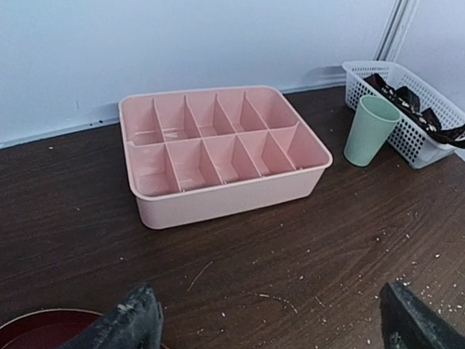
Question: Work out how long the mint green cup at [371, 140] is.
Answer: 14.3 centimeters

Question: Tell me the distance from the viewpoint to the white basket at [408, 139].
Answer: 63.5 centimeters

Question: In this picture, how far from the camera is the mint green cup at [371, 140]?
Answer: 57.3 centimeters

